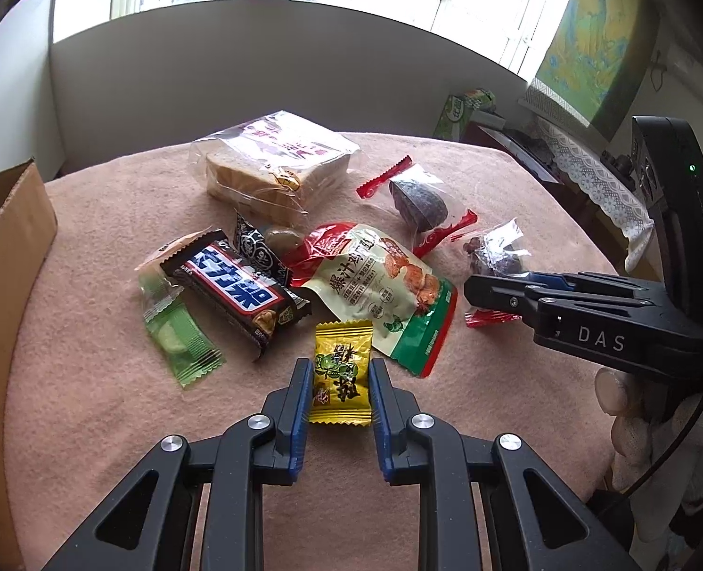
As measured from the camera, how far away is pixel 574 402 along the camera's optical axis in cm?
14.5

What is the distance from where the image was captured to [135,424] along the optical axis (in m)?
0.088

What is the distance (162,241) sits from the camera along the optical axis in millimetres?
154

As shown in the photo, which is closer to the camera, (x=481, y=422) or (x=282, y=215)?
(x=481, y=422)

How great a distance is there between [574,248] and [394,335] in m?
0.296

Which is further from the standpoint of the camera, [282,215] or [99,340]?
[282,215]

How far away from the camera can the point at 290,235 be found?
159 mm

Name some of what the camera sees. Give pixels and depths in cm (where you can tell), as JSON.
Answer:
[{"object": "pink tablecloth", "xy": [86, 403]}, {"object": "cardboard box", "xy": [2, 280]}, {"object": "yellow candy", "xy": [340, 372], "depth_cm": 11.0}, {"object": "green candy", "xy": [181, 341], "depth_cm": 11.8}, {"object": "chocolate bar", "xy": [237, 292], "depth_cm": 12.5}, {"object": "tofu snack pouch", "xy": [384, 289], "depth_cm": 15.4}]

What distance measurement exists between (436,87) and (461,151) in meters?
0.569

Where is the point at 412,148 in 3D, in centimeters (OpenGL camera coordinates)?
(7.4, 16.4, -31.7)

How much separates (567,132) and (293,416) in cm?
157.4

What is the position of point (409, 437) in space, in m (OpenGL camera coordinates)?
(0.016, -0.041, -0.069)

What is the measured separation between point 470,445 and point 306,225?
14.7 cm

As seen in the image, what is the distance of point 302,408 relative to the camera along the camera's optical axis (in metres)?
0.081

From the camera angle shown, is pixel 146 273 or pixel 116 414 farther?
pixel 146 273

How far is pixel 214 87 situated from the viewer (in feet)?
1.612

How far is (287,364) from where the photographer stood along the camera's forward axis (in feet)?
0.416

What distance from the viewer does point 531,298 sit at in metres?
0.124
